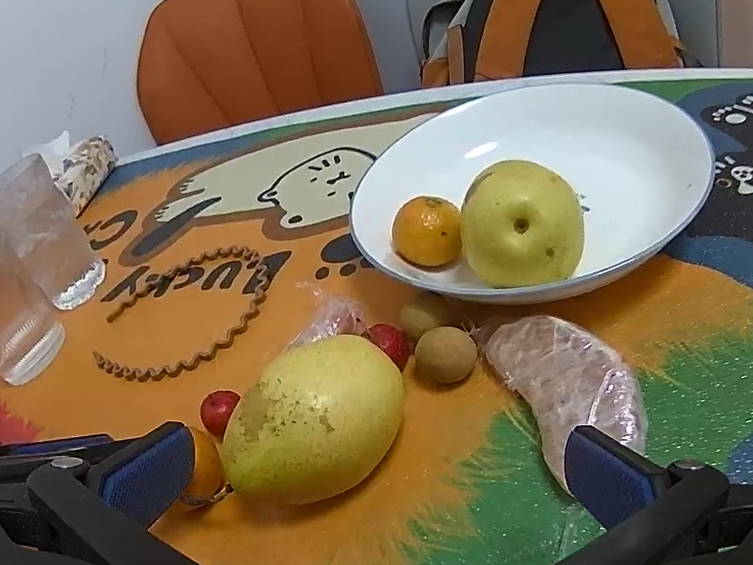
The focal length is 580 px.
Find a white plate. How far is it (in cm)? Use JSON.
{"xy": [638, 160], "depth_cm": 31.8}
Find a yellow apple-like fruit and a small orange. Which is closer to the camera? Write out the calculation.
Yellow apple-like fruit: at (522, 220), depth ≈ 24.0 cm
Small orange: at (427, 223), depth ≈ 30.0 cm
Depths: 24.0 < 30.0
Closer: yellow apple-like fruit
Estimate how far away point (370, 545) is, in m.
0.217
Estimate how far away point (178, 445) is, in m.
0.119
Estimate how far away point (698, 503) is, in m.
0.074
